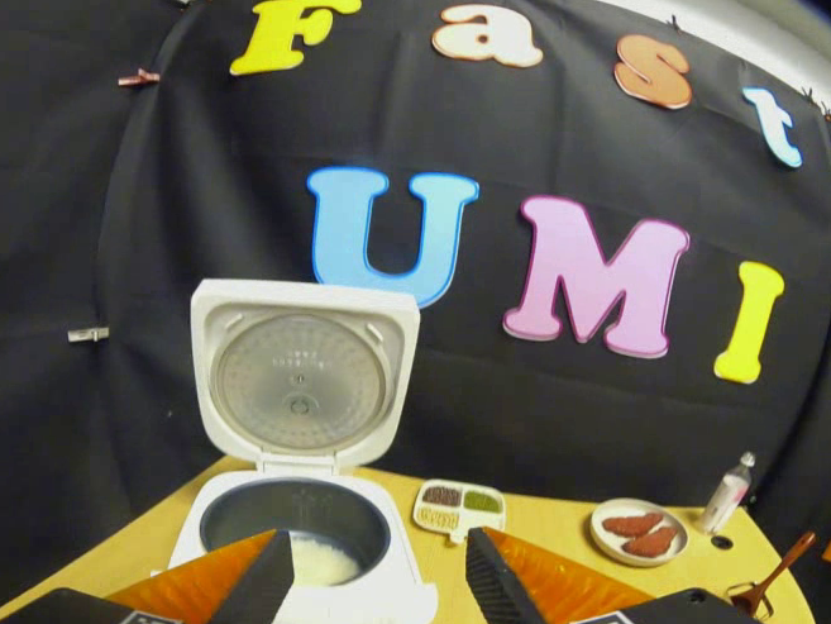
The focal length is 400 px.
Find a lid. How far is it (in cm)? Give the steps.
Position in the image: (302, 346)
Endpoints: (195, 369), (407, 378)
Span in pixels = √((407 - 195)² + (378 - 369)²) = 212 px
Physical span ≈ 23.6 cm
Distance = focal length × physical span / span in pixels = 400 × 23.6 / 212 = 44.5 cm
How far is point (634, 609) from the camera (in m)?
0.064
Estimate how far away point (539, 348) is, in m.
0.718
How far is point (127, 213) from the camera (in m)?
0.746
